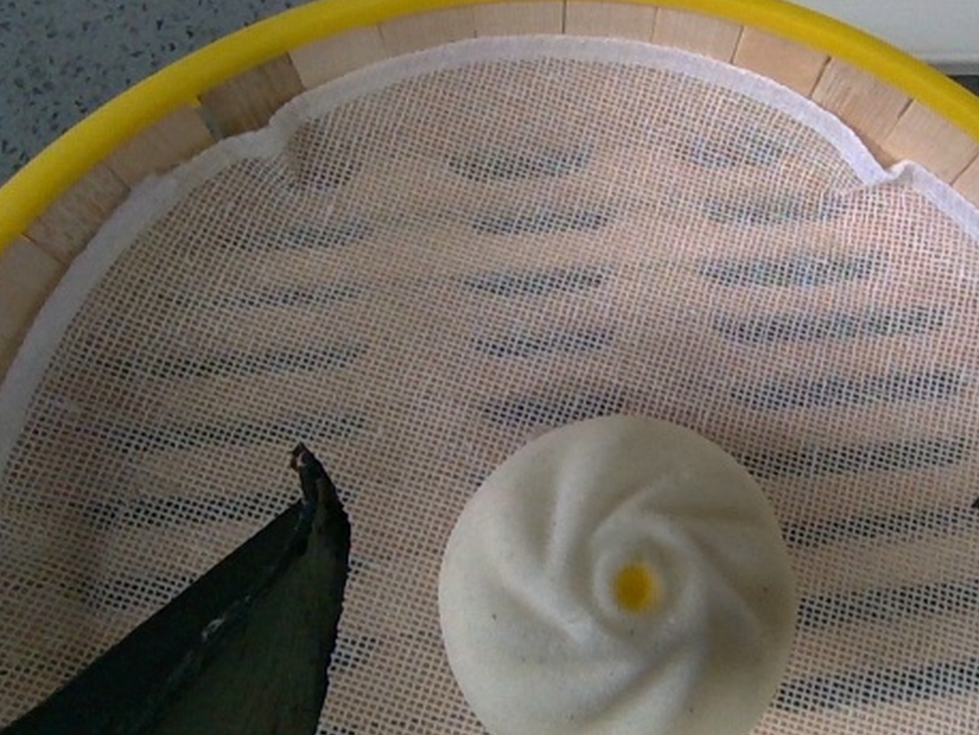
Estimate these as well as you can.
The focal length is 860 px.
### How do I reposition the tool tip sideways and up or down so it's aimed at the steamer basket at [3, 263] in millimetres? A rough figure will do. Use a full sentence.
Aligning the claw with the steamer basket in the end effector's frame takes 106 millimeters to the left and 11 millimeters up.

### How far ahead of the fingertips is the steamer basket, measured along the gripper's pointing direction in millimetres? A rough figure will do. Use a full sentence.
The remaining forward travel before the fingers are even with the steamer basket is 44 millimeters.

